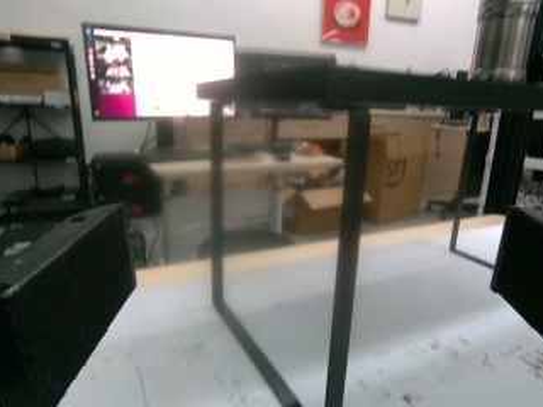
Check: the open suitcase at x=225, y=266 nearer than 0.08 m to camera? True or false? no open suitcase in this image
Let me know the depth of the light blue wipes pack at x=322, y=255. not in view
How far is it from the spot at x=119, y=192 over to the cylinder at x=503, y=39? around 2.59 m
